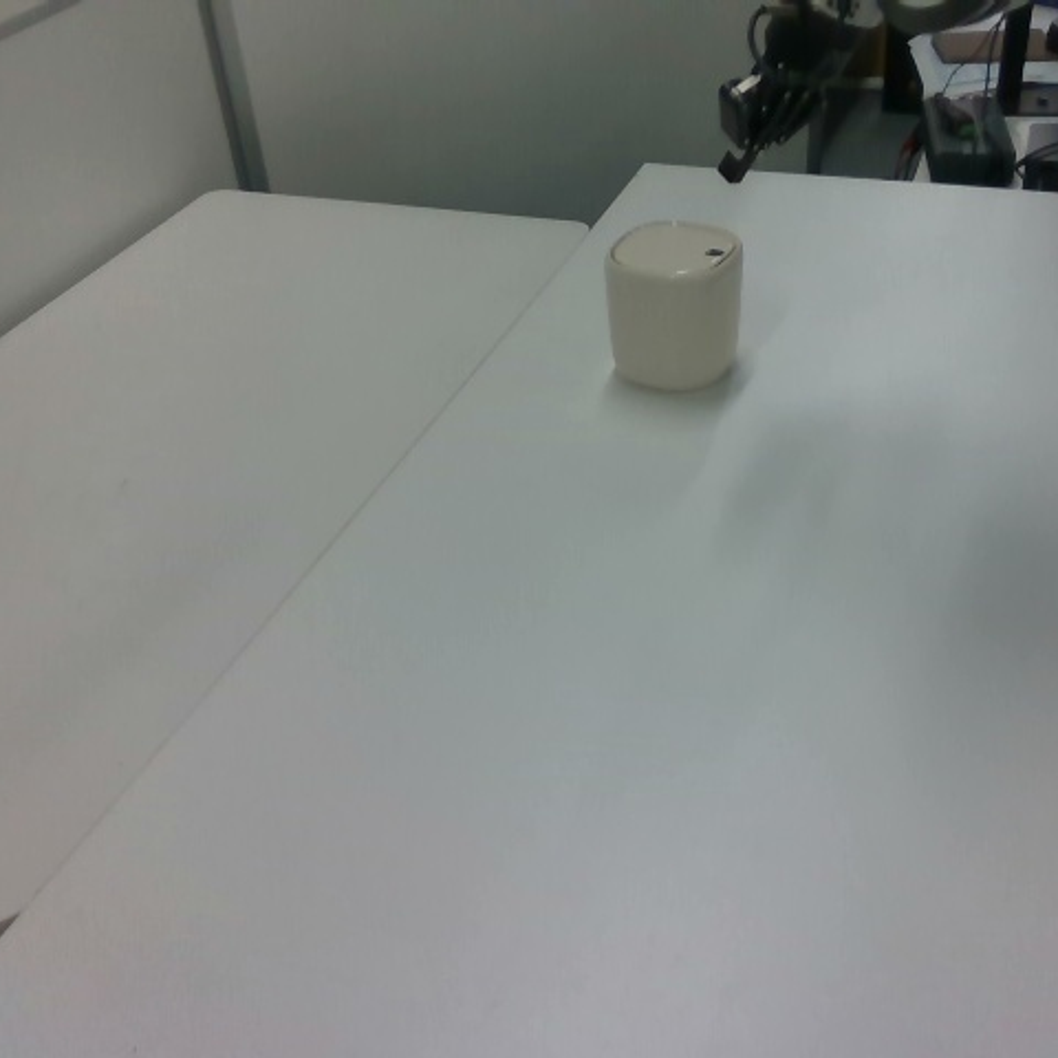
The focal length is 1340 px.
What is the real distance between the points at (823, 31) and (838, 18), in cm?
1.9
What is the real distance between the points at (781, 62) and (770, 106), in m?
0.05
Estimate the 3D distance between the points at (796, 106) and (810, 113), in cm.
3.8
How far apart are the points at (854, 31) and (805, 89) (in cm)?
6.7
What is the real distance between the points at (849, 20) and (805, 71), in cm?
5.5
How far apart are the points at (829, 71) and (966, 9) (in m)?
0.19
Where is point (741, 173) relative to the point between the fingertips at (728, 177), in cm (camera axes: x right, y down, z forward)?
1.0, 0.0, -1.4
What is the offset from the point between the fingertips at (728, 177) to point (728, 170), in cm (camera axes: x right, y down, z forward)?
-0.2, -0.1, -1.9
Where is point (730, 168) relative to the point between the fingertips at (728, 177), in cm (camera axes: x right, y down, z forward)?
-0.1, -0.2, -2.2
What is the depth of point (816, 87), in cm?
117.8
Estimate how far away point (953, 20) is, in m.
0.95
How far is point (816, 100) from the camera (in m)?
1.20
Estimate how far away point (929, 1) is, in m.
0.94
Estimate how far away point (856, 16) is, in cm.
107.6
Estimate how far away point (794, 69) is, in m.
1.12
